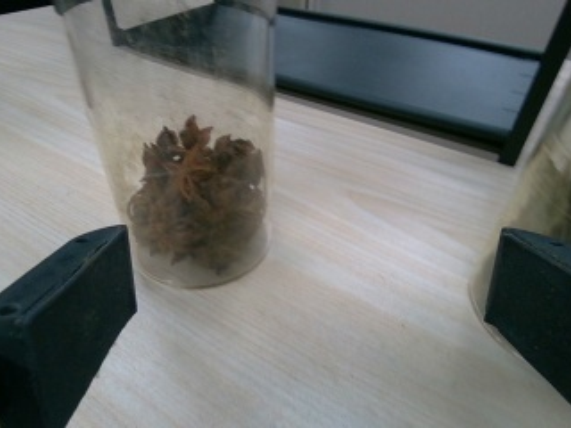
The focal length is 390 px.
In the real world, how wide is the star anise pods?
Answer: 0.050 m
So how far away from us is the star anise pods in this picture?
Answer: 0.136 m
